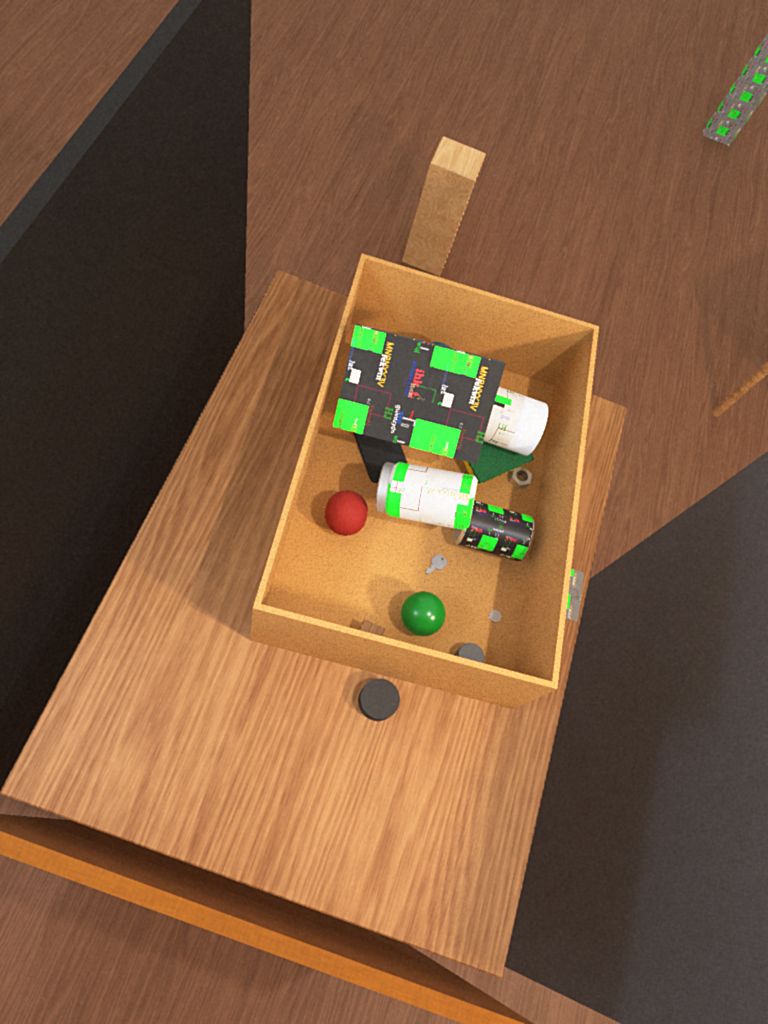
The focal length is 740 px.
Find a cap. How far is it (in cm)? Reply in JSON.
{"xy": [379, 699], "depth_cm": 105.0}
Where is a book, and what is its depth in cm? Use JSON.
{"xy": [418, 393], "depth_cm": 108.7}
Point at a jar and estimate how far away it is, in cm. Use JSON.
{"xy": [426, 495], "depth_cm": 106.5}
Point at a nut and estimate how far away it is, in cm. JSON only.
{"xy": [524, 474], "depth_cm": 125.4}
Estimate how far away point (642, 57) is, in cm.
317.9
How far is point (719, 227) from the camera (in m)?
2.843
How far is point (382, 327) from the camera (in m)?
1.311
